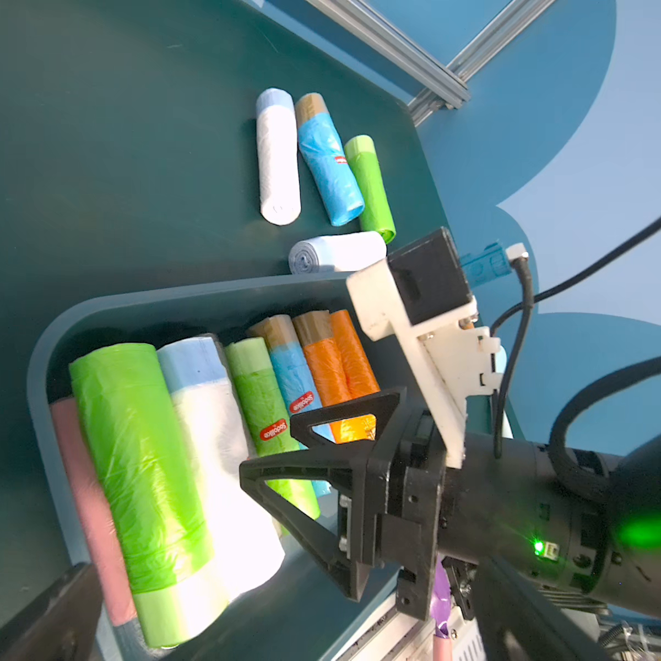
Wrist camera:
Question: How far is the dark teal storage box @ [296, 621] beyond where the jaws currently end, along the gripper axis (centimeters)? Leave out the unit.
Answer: 9.8

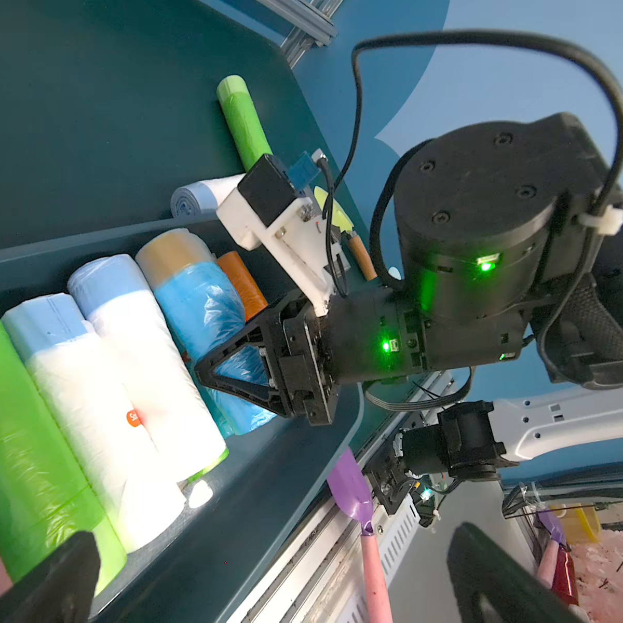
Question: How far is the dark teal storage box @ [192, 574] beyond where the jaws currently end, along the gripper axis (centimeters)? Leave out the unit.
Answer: 9.2

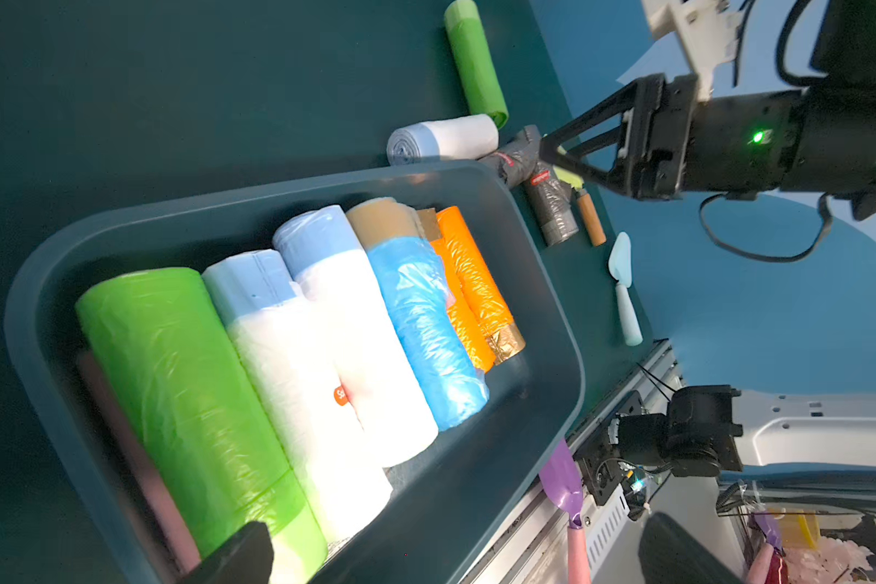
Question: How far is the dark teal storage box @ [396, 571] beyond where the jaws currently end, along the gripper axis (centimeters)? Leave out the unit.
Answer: 8.2

